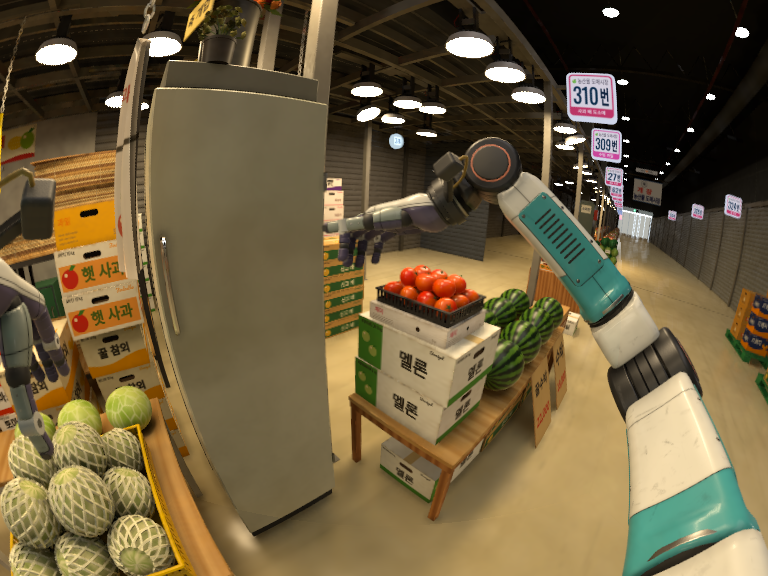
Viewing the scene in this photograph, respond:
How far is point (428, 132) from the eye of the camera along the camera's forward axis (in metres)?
3.884

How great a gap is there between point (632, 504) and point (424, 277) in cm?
92.1

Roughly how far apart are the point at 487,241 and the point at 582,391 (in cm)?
774.2

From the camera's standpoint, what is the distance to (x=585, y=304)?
0.899 feet

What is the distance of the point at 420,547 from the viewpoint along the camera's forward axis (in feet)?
2.982

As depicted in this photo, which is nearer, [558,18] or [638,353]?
[638,353]

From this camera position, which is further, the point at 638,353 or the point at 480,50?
the point at 480,50

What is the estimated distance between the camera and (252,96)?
0.543 m

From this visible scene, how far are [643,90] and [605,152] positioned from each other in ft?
44.084

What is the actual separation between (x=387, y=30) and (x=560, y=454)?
321.3cm

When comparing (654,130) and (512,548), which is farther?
(654,130)

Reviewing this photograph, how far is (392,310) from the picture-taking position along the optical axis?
3.417ft

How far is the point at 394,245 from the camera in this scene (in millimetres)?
6539

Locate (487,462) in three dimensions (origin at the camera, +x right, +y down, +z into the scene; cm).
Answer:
(55.0, 92.7, 136.2)

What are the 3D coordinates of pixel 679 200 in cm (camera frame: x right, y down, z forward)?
(3423.6, -1013.7, 2209.8)

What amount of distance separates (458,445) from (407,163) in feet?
19.837

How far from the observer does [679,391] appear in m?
0.150

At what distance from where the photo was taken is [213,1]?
0.435 metres

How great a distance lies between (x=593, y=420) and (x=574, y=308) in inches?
90.03

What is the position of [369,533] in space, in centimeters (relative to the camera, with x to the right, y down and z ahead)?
(-6.0, 102.4, 97.4)

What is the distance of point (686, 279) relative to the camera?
6.490 meters

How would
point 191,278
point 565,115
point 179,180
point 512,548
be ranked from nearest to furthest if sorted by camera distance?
1. point 179,180
2. point 191,278
3. point 512,548
4. point 565,115

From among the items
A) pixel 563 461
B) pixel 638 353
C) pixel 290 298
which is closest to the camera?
pixel 638 353
